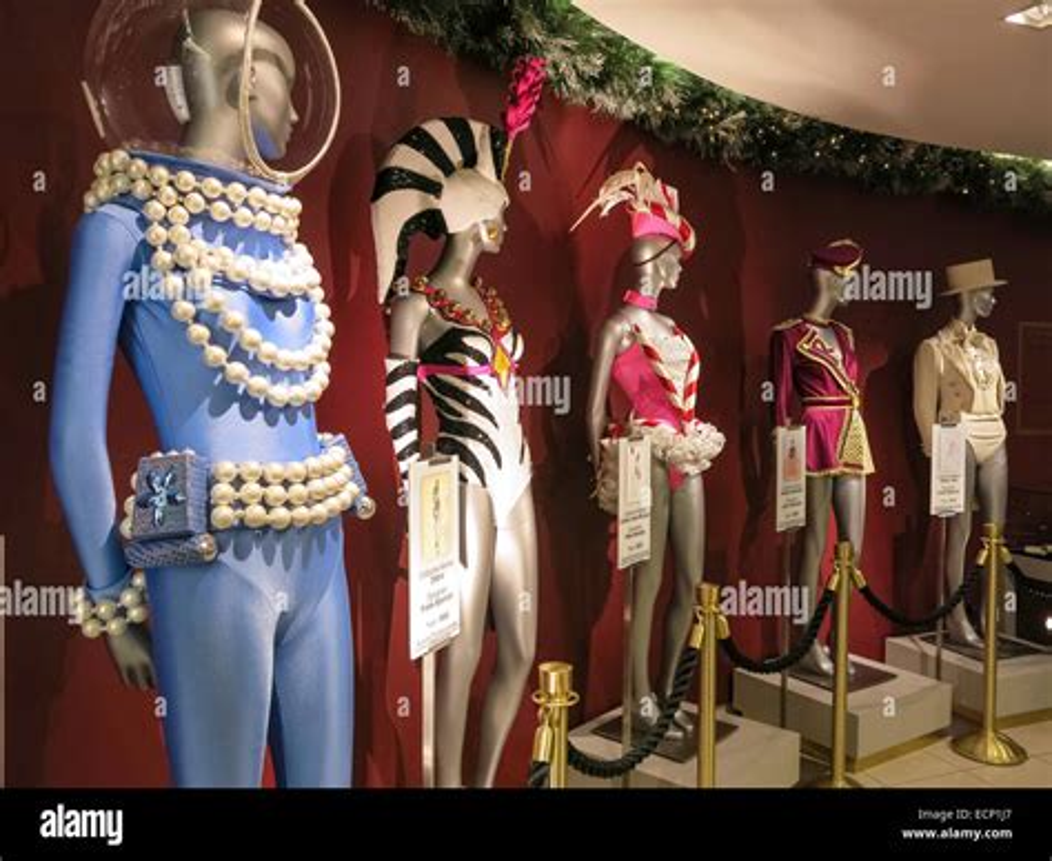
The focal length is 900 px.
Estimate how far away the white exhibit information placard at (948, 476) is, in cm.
362.9
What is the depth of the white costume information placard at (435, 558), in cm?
164.8
